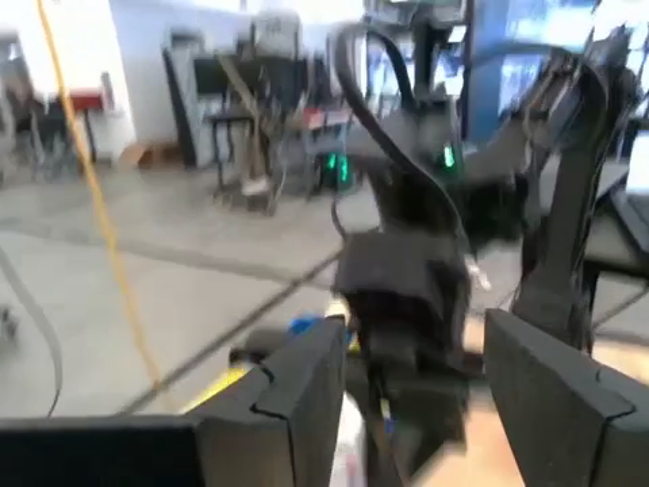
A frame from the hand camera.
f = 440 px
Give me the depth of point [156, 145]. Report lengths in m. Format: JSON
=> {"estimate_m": 6.134}
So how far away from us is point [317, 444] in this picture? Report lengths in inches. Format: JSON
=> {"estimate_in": 3.0}
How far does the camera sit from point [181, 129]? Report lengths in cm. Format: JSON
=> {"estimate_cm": 582.7}
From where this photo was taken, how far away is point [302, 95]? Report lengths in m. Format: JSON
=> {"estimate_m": 4.681}
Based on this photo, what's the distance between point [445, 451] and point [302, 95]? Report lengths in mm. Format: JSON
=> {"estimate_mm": 4770}
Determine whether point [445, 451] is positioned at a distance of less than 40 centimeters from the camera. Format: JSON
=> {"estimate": true}
